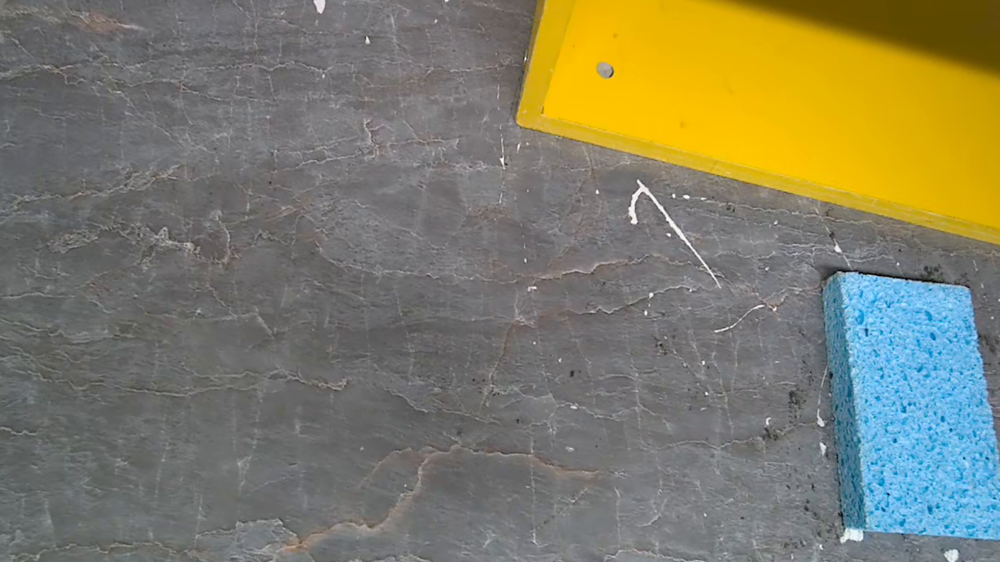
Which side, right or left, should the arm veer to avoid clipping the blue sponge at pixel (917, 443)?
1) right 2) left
2
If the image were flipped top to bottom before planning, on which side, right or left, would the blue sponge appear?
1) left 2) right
2
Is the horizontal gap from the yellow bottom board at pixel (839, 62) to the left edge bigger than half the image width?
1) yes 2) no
1
